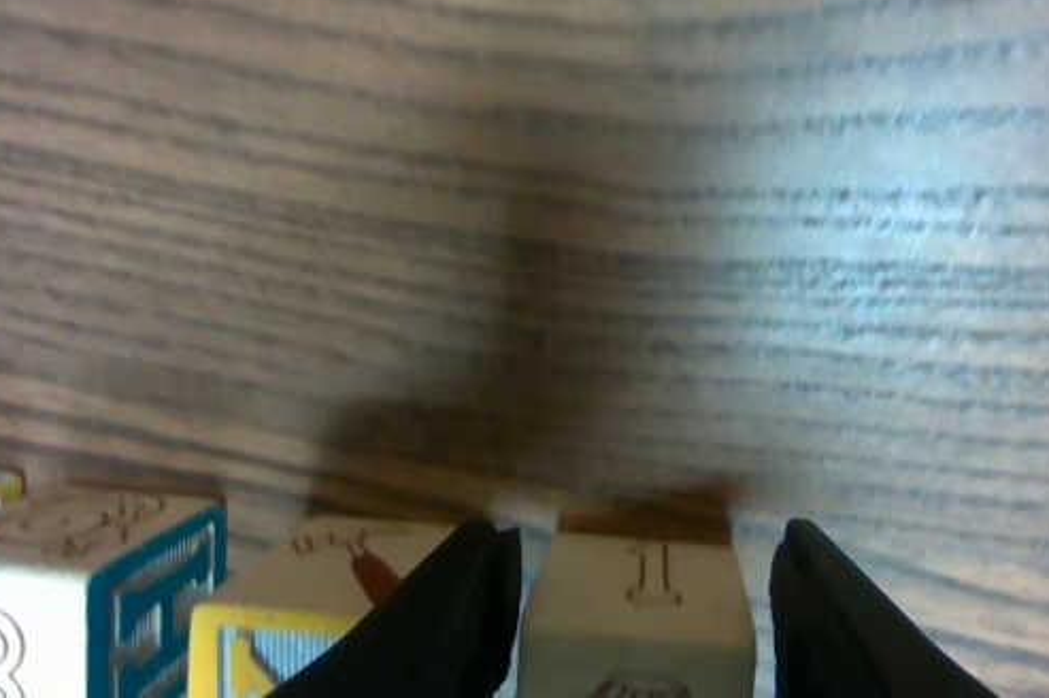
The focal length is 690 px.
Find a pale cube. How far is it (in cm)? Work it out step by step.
Pixel: (641, 630)
Opposite edges: (526, 615), (750, 615)
Size in pixels = 750 − 526 = 224 px
True size ≈ 3.0 cm
Distance from the camera = focal length × true size ÷ size in pixels = 690 × 3.0 ÷ 224 = 9.2 cm
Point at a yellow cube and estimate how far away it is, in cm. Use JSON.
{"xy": [281, 613], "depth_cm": 8.9}
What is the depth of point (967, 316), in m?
0.109
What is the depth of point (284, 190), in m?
0.115
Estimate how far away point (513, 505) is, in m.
0.117
